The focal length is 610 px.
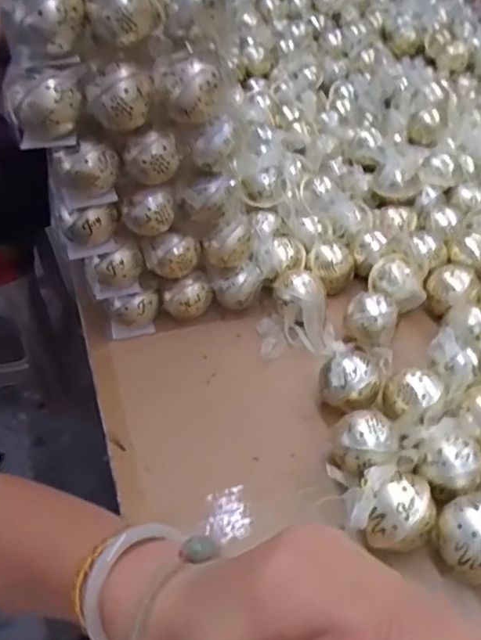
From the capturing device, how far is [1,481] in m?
0.356

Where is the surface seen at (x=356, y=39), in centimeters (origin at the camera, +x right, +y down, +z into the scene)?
(20.1, -48.6, 103.6)

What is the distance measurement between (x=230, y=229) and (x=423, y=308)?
0.226 meters

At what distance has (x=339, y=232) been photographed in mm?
698

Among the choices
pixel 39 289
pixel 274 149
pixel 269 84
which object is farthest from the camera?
pixel 39 289

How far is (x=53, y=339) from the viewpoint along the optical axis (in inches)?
58.01

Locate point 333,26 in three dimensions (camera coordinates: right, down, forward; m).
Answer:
(0.164, -0.520, 1.057)

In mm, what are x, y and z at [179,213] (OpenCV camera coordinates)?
(-59, -102, 576)

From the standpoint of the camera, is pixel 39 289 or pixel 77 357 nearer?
pixel 39 289

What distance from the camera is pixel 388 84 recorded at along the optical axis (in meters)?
0.945

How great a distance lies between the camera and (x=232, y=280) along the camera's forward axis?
2.072 ft

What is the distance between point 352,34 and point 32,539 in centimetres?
100.0

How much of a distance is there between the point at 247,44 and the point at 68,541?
34.81 inches

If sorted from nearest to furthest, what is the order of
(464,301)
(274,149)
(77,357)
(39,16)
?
(39,16) < (464,301) < (274,149) < (77,357)

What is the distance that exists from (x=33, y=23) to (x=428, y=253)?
0.447 m

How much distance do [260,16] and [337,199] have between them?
1.794 ft

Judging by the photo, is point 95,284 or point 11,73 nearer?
point 11,73

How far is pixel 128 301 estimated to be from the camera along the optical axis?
61.5cm

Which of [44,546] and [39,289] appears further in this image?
[39,289]

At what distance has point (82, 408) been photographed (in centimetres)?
160.4

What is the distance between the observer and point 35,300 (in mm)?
1389

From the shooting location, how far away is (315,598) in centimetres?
17.6

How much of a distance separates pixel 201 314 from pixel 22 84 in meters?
0.295
